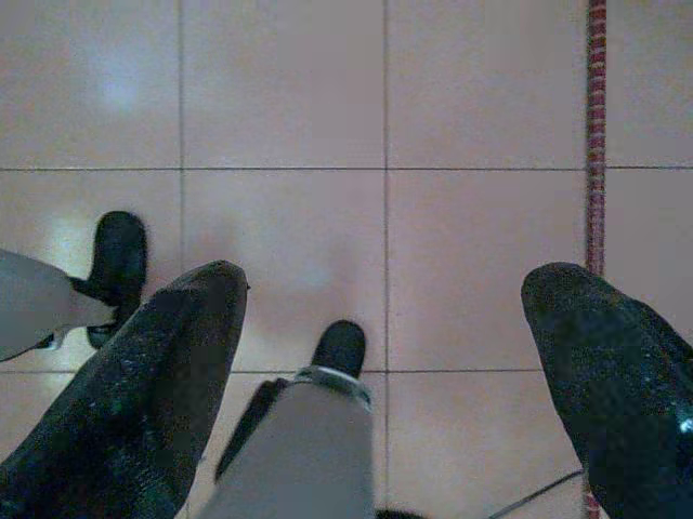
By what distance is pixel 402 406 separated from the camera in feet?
2.126

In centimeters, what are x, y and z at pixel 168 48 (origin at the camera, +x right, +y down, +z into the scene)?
(-26.0, -30.0, 63.1)

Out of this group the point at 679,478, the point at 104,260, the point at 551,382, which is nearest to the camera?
the point at 679,478

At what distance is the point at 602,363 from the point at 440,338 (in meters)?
0.589

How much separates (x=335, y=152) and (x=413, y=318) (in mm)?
269

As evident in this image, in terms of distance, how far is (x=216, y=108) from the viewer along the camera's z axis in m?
0.631

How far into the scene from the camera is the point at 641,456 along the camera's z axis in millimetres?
64

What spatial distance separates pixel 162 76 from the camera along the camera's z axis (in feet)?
2.073

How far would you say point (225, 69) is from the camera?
630 mm

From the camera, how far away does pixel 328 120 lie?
63.3 cm

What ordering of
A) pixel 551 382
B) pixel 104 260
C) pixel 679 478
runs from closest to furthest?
pixel 679 478 → pixel 551 382 → pixel 104 260

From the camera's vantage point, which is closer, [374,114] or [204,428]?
[204,428]

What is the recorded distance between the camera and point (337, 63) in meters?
0.632

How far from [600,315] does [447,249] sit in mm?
572

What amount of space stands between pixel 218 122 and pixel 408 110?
279 mm

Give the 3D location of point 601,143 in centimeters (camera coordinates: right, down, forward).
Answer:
(37.3, -16.1, 63.3)

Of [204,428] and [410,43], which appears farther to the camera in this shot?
[410,43]

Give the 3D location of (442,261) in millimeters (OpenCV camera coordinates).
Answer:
(140, 11, 637)

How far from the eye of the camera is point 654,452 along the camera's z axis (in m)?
0.061

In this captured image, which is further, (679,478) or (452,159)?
(452,159)

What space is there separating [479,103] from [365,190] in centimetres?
21.0

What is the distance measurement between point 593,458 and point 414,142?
597 mm

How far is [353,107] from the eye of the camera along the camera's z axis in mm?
633
